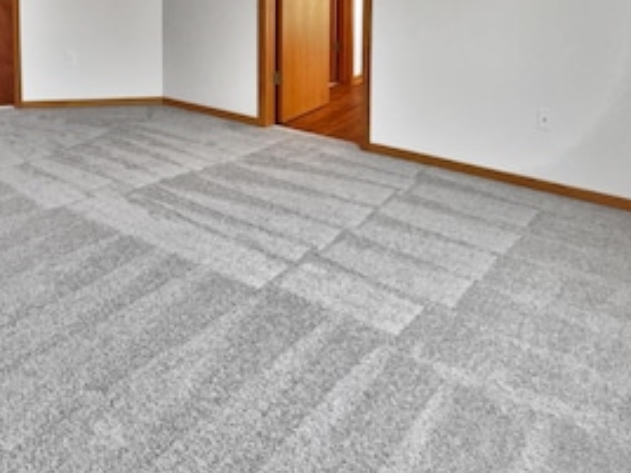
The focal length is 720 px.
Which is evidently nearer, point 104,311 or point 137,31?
point 104,311

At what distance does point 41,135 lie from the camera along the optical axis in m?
4.99

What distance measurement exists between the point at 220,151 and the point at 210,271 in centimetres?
188

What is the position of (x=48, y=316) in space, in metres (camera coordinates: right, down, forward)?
(-0.99, 0.30, 2.64)

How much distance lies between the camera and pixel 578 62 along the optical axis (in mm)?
4108

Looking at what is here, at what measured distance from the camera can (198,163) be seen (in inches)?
179

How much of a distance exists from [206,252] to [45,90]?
3.31m

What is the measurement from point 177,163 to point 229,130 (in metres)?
0.94

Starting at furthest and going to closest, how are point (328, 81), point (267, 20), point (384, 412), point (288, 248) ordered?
1. point (328, 81)
2. point (267, 20)
3. point (288, 248)
4. point (384, 412)

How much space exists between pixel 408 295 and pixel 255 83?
285cm

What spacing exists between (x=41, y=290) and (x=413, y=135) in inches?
109

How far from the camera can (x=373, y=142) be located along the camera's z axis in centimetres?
498

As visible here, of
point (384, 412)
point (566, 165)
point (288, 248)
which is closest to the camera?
point (384, 412)

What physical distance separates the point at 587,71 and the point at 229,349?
2614 millimetres

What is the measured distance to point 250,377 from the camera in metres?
2.42

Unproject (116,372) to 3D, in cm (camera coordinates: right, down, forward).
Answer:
(-65, 44, 236)

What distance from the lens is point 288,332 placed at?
2713mm

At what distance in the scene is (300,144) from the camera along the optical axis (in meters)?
5.11

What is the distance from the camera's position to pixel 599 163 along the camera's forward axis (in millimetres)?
4204

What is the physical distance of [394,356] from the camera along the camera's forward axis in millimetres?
2644

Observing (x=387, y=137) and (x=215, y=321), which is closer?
(x=215, y=321)

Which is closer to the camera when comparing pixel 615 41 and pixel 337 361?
pixel 337 361

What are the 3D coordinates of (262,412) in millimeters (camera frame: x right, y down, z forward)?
(-172, 505, 2262)
